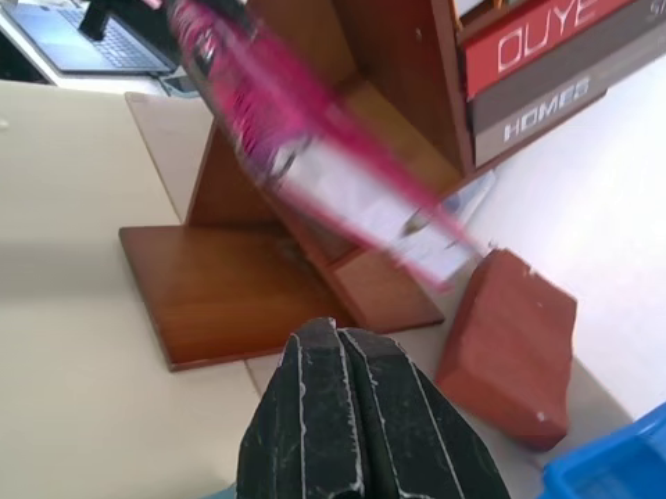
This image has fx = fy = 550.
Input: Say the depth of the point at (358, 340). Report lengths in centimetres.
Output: 8.2 centimetres
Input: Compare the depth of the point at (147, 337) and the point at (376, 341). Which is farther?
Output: the point at (147, 337)
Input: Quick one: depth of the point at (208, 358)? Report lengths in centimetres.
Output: 41.1 centimetres
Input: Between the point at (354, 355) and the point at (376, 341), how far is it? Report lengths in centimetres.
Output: 0.5 centimetres
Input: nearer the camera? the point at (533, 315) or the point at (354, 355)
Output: the point at (354, 355)
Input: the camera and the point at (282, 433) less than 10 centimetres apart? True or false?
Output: true
